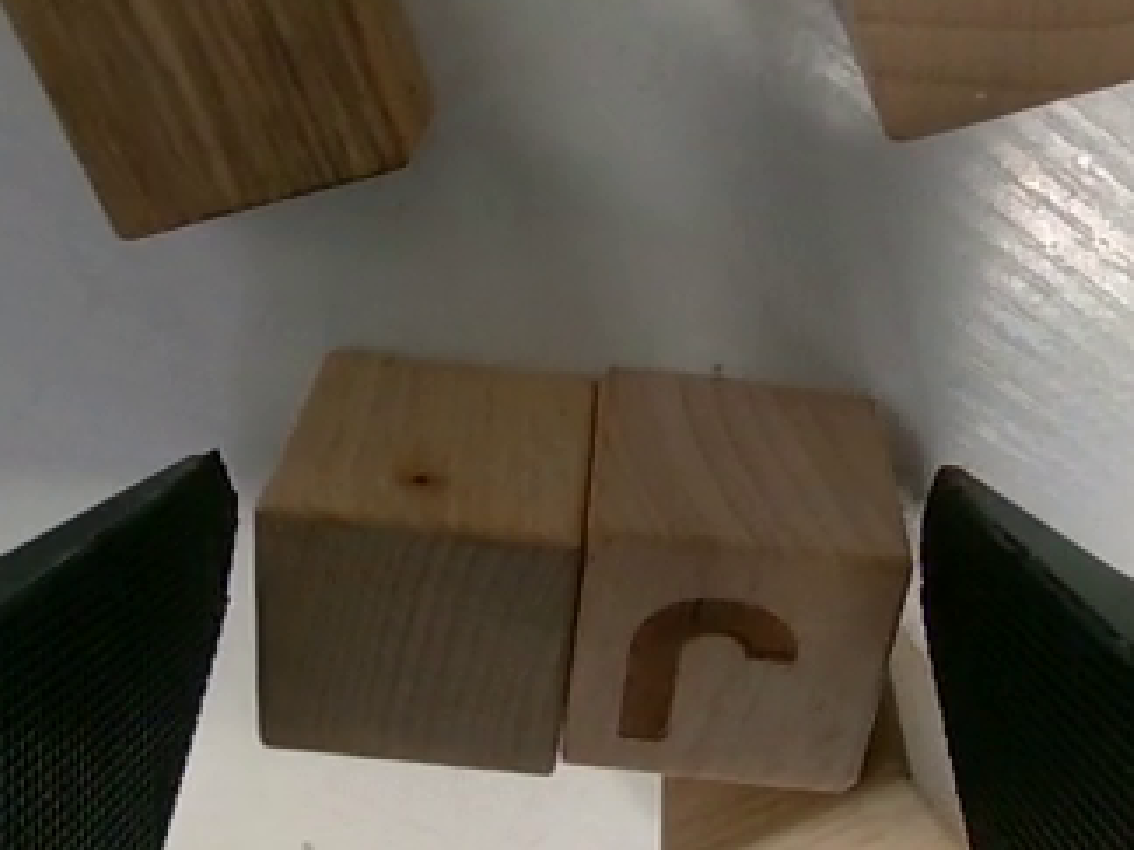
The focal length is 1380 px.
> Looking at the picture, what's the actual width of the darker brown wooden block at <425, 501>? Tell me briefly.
29 mm wide.
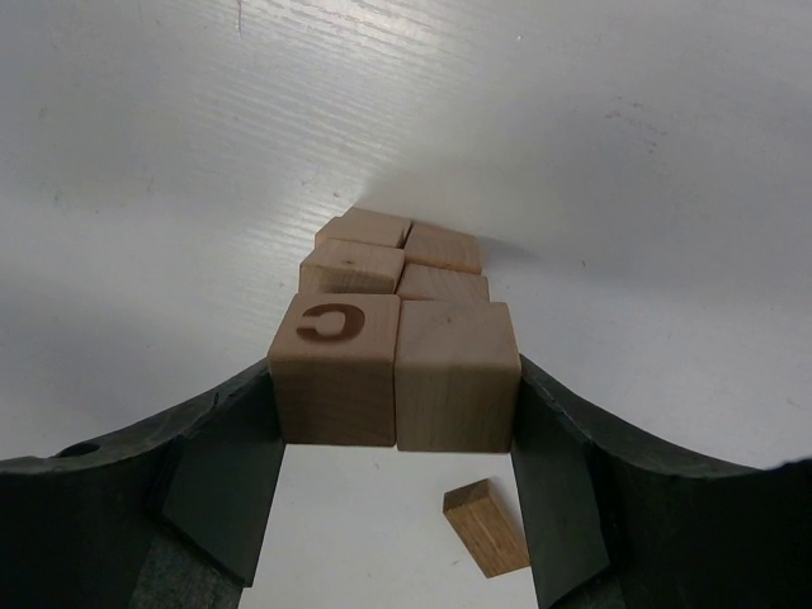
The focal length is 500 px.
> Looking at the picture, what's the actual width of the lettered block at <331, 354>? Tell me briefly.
30 mm wide.
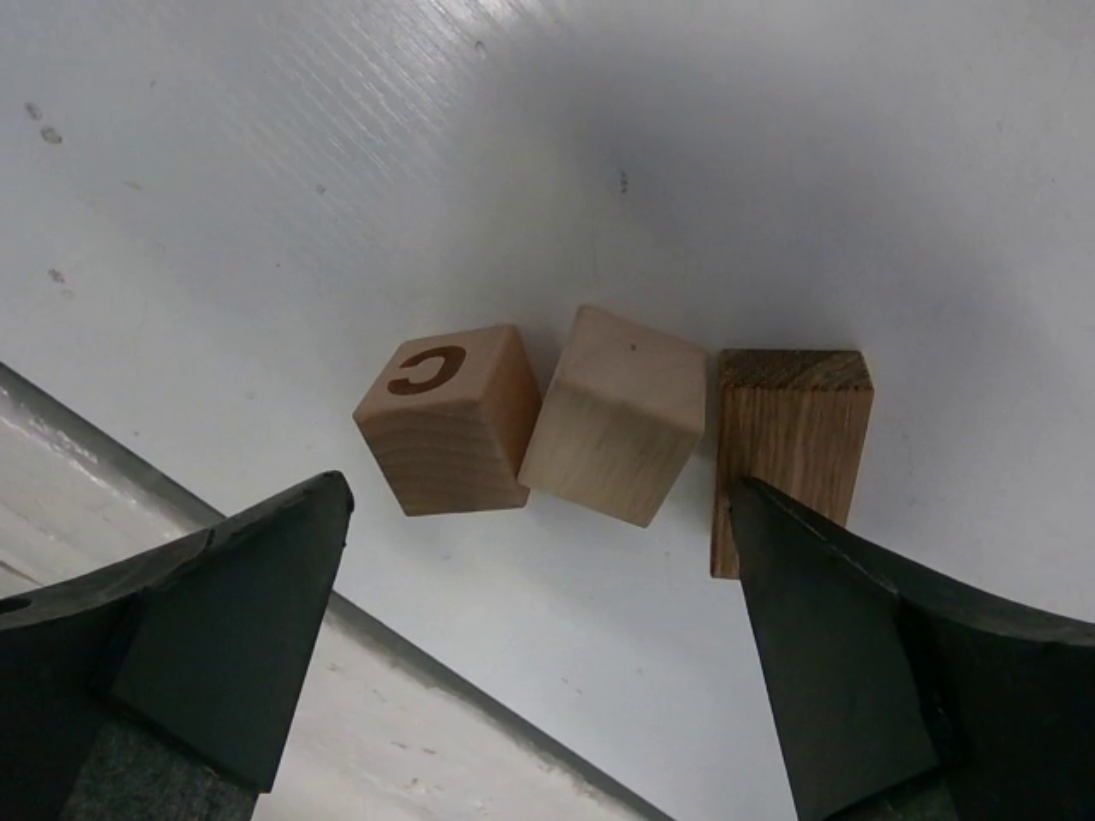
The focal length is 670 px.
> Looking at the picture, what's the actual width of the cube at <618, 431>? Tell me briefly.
30 mm wide.
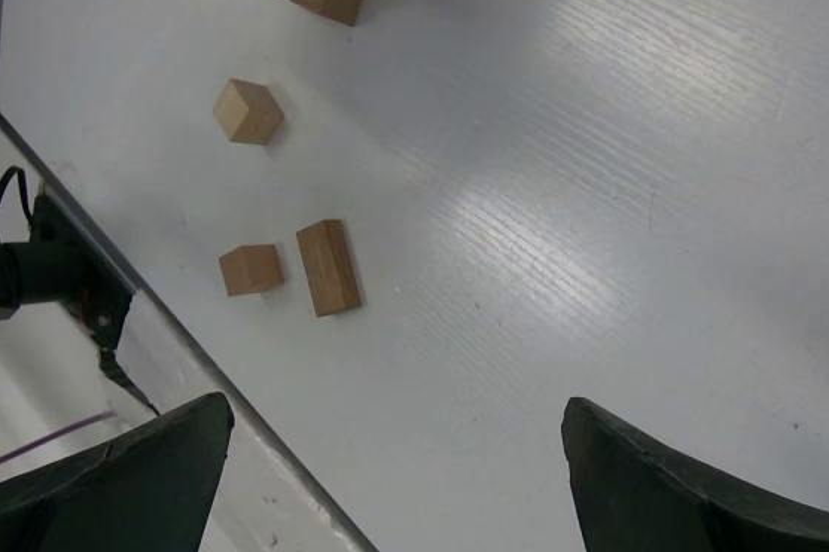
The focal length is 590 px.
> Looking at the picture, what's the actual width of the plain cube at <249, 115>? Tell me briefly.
40 mm wide.
